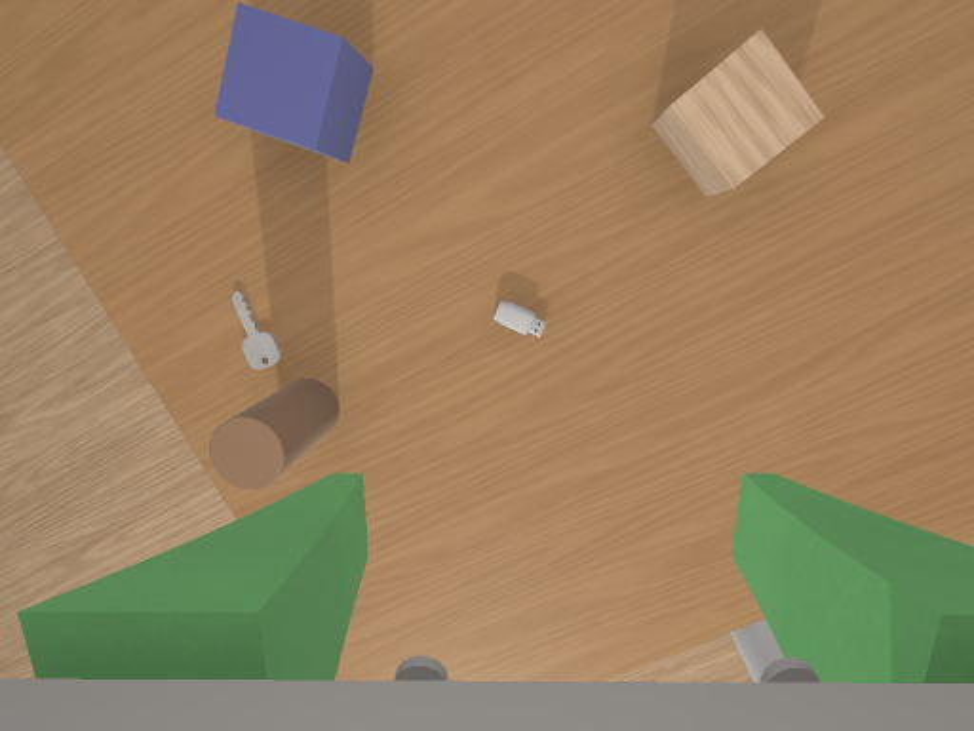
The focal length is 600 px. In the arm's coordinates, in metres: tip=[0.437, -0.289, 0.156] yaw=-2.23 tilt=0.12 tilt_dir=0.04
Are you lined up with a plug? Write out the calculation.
Plug: at (518, 318)
Going straight down, the gripper lands at: (544, 338)
Gap right in the picture ≈ -0.014 m
Gap up in the picture ≈ 0.011 m
Picture right, in the arm's axes = (cos(yaw), sin(yaw)) = (cos(-2.23), sin(-2.23)) = (-0.612, -0.790)
Picture up, in the arm's axes = (-sin(yaw), cos(yaw)) = (0.790, -0.612)
Move = gap right · picture right + gap up · picture up = -0.014 · (-0.612, -0.790) + 0.011 · (0.790, -0.612) = (0.017, 0.004) m
Target = tip + move = (0.437, -0.289) + (0.017, 0.004) = (0.454, -0.285) m
Length of the move = √(0.017² + 0.004²) = 0.017 m
Lined up (within 0.02 m)? 0.017 < 0.02, so yes
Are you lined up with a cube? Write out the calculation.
Cube: at (737, 117)
Going straight down, the gripper lands at: (544, 338)
Gap right in the picture ≈ 0.074 m
Gap up in the picture ≈ 0.097 m
Picture right, in the arm's axes = (cos(yaw), sin(yaw)) = (cos(-2.23), sin(-2.23)) = (-0.612, -0.790)
Picture up, in the arm's axes = (-sin(yaw), cos(yaw)) = (0.790, -0.612)
Move = gap right · picture right + gap up · picture up = 0.074 · (-0.612, -0.790) + 0.097 · (0.790, -0.612) = (0.031, -0.118) m
Target = tip + move = (0.437, -0.289) + (0.031, -0.118) = (0.468, -0.407) m
Length of the move = √(0.031² + (-0.118)²) = 0.122 m
Lined up (within 0.02 m)? 0.122 ≥ 0.02, so no
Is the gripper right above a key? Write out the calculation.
Key: at (255, 339)
Going straight down, the gripper lands at: (544, 338)
Gap right in the picture ≈ -0.152 m
Gap up in the picture ≈ -0.001 m
Picture right, in the arm's axes = (cos(yaw), sin(yaw)) = (cos(-2.23), sin(-2.23)) = (-0.612, -0.790)
Picture up, in the arm's axes = (-sin(yaw), cos(yaw)) = (0.790, -0.612)
Move = gap right · picture right + gap up · picture up = -0.152 · (-0.612, -0.790) + (-0.001) · (0.790, -0.612) = (0.092, 0.121) m
Target = tip + move = (0.437, -0.289) + (0.092, 0.121) = (0.529, -0.168) m
Length of the move = √(0.092² + 0.121²) = 0.152 m
Lined up (within 0.02 m)? 0.152 ≥ 0.02, so no
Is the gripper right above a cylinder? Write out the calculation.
Cylinder: at (272, 434)
Going straight down, the gripper lands at: (544, 338)
Gap right in the picture ≈ -0.113 m
Gap up in the picture ≈ -0.031 m
Picture right, in the arm's axes = (cos(yaw), sin(yaw)) = (cos(-2.23), sin(-2.23)) = (-0.612, -0.790)
Picture up, in the arm's axes = (-sin(yaw), cos(yaw)) = (0.790, -0.612)
Move = gap right · picture right + gap up · picture up = -0.113 · (-0.612, -0.790) + (-0.031) · (0.790, -0.612) = (0.045, 0.108) m
Target = tip + move = (0.437, -0.289) + (0.045, 0.108) = (0.482, -0.181) m
Length of the move = √(0.045² + 0.108²) = 0.117 m
Lined up (within 0.02 m)? 0.117 ≥ 0.02, so no
